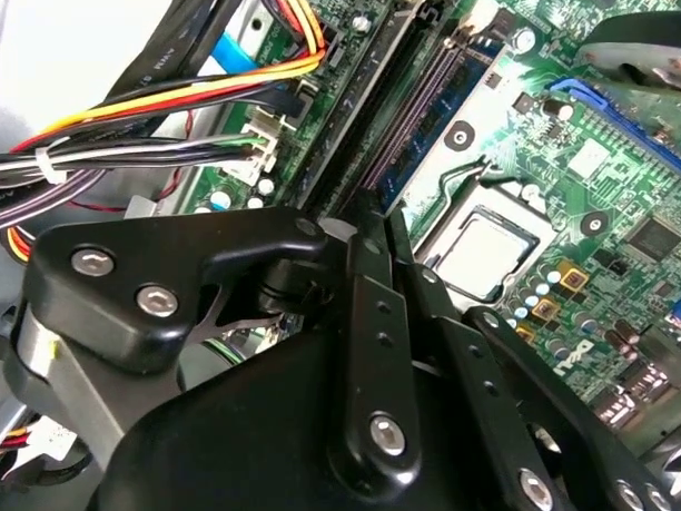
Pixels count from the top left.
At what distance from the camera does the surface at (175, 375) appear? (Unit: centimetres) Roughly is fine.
8
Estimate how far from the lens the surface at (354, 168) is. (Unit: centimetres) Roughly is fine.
17
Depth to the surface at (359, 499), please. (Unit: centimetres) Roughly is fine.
6
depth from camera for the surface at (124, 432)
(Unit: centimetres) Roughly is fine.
6
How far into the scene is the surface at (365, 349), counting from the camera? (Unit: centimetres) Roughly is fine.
8
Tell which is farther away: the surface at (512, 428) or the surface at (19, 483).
surface at (19, 483)
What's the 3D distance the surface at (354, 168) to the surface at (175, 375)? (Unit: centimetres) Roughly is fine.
12
